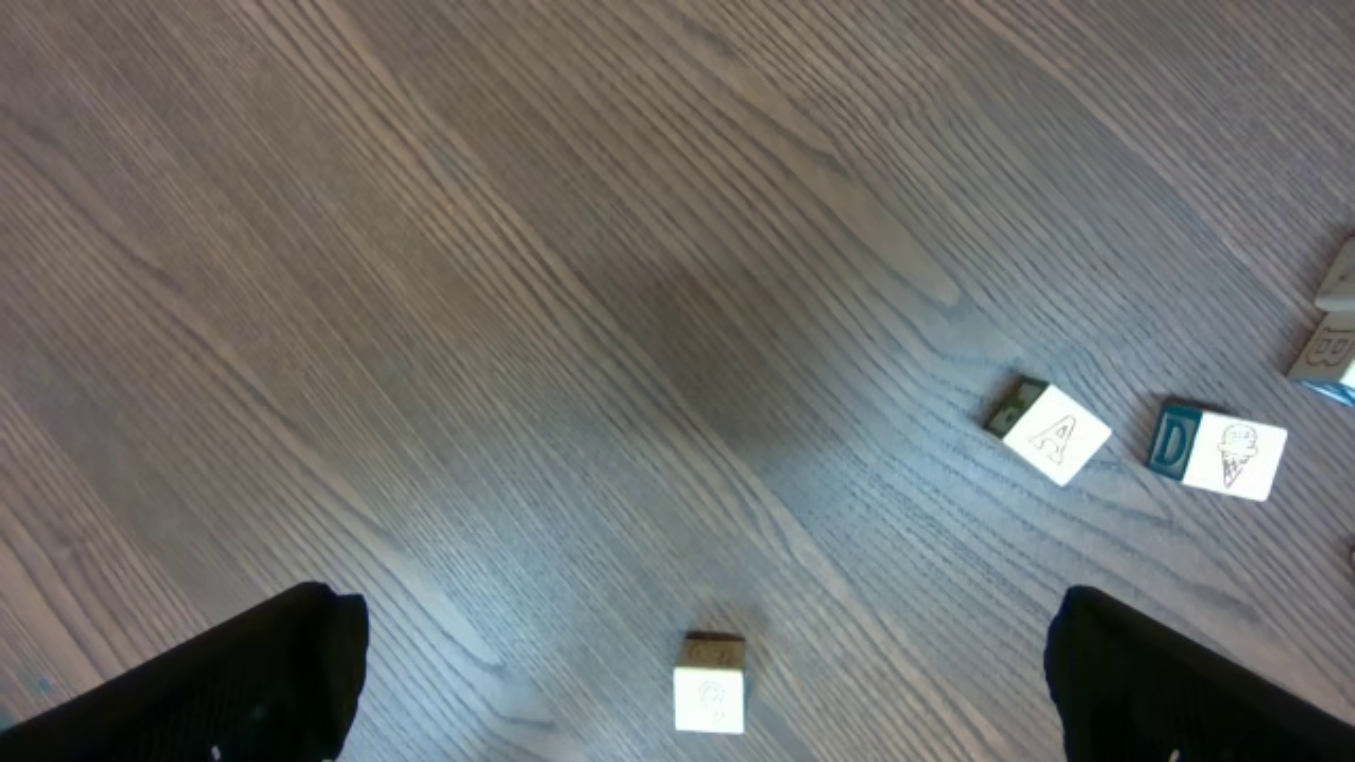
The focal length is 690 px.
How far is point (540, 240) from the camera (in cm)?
32.9
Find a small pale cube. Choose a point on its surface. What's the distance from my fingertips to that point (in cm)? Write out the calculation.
Where the fingertips would meet: pixel (672, 625), depth ≈ 9.5 cm
Small pale cube: pixel (708, 674), depth ≈ 30.3 cm
Ahead = object depth − fingertip depth = 30.3 − 9.5 = 20.8 cm
Right of the fingertips ≈ 1.4 cm
Down from the fingertips ≈ 9.5 cm
Distance = √(ahead² + right² + down²) = √(20.8² + 1.4² + 9.5²) = 22.9 cm
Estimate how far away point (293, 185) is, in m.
0.346
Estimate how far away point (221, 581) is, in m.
0.372
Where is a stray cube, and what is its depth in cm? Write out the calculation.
Pixel: (1042, 424)
Edges: (1027, 458), (1070, 400)
Apparent size = √((1070 − 1027)² + (458 − 400)²) = 72 px
True size ≈ 2.8 cm
Depth = focal length × true size ÷ apparent size = 690 × 2.8 ÷ 72 = 26.8 cm
